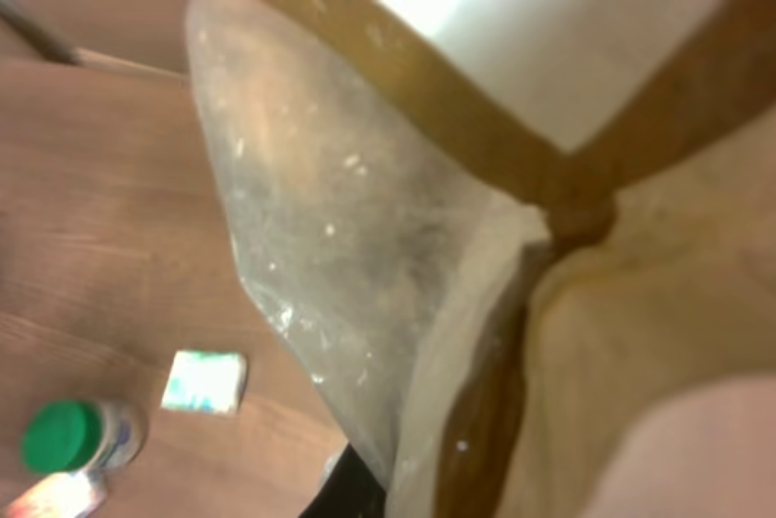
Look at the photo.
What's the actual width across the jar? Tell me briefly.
roughly 0.063 m
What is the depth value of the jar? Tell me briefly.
Looks like 0.425 m.
